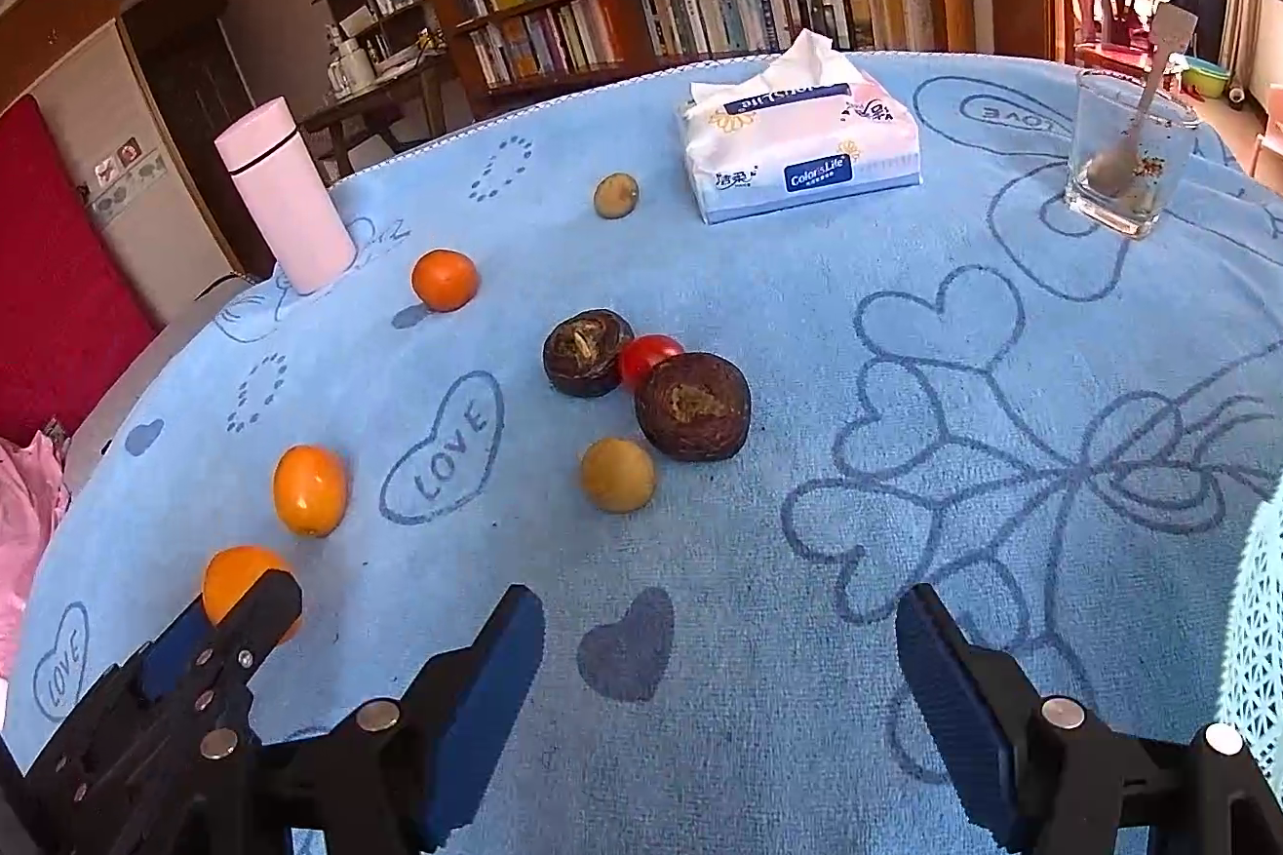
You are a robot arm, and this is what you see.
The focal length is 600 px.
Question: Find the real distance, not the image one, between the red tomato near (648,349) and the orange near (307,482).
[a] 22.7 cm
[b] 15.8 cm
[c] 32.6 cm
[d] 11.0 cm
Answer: [b] 15.8 cm

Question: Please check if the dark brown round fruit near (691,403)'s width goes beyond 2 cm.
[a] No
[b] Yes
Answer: [b] Yes

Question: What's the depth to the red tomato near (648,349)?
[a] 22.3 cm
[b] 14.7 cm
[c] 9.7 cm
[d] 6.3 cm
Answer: [a] 22.3 cm

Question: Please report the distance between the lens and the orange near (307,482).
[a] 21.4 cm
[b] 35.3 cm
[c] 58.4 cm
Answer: [a] 21.4 cm

